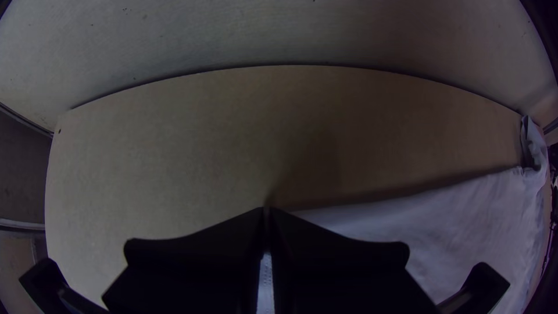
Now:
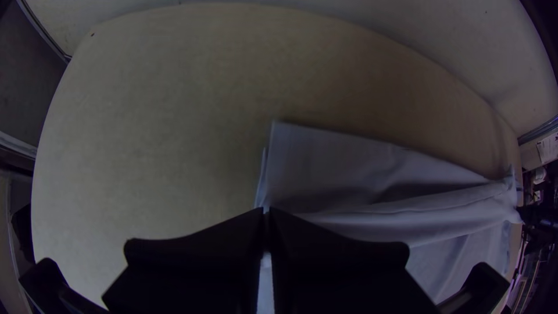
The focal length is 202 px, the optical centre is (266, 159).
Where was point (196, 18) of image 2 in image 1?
[148, 114]
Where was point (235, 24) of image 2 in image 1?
[197, 120]
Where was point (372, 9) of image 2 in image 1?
[401, 36]
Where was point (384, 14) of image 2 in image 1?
[417, 42]
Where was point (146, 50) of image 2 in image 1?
[104, 174]
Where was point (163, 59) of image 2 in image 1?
[123, 192]
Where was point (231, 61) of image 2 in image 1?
[200, 198]
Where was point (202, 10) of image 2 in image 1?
[154, 94]
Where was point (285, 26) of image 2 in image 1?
[272, 106]
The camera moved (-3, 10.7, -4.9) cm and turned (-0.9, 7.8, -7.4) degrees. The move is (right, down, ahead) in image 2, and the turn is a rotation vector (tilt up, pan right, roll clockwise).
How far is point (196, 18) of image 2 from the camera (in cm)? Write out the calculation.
Match in image 1: (148, 114)
Lens distortion: too large to triangulate
Estimated depth ~ 17.7 cm
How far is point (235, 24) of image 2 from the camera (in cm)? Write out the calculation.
Match in image 1: (197, 120)
Lens distortion: too large to triangulate
Estimated depth ~ 17.9 cm
